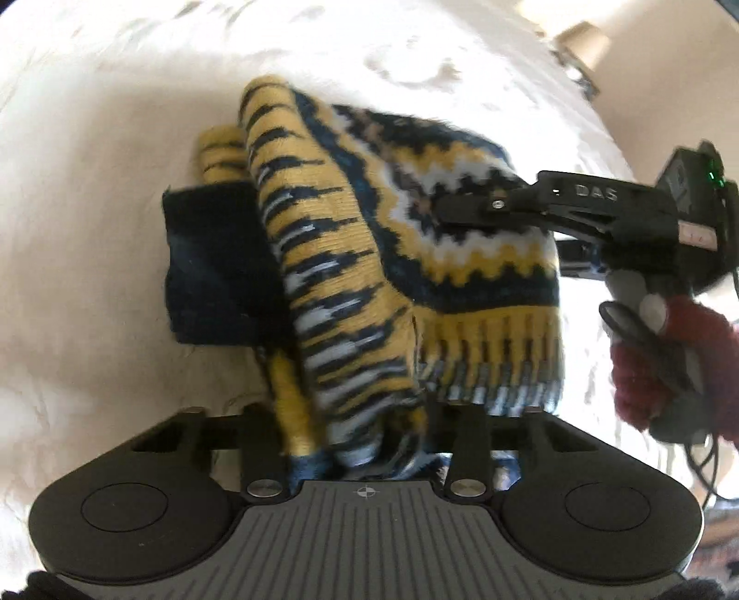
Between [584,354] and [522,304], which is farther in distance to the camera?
[584,354]

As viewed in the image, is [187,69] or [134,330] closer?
[134,330]

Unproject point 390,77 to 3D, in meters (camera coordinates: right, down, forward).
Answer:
(0.024, -0.225, 0.280)

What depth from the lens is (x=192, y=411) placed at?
8.9 cm

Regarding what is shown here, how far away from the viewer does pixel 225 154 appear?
137 mm

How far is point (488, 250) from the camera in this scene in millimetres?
151

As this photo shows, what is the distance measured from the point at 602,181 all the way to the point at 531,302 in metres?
0.066

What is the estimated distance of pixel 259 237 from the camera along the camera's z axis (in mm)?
117

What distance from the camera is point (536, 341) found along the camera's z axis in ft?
0.467

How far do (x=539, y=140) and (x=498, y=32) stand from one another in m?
0.632

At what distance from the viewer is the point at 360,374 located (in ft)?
0.329

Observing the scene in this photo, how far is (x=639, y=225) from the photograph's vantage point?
116 millimetres

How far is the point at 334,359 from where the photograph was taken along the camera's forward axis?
99 millimetres

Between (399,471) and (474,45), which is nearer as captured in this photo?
(399,471)

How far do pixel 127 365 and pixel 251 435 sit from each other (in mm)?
65

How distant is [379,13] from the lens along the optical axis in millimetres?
360

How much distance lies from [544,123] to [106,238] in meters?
0.713

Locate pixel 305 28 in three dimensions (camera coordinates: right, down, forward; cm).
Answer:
(-5.9, -27.0, 24.5)

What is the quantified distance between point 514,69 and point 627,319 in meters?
0.783

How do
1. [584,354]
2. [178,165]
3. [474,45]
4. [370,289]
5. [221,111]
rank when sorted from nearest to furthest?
[370,289] → [178,165] → [221,111] → [584,354] → [474,45]

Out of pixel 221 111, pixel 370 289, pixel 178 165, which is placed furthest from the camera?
pixel 221 111

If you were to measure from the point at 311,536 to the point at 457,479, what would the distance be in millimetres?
32

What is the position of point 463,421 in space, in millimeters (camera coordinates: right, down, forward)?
(27, 31, 89)
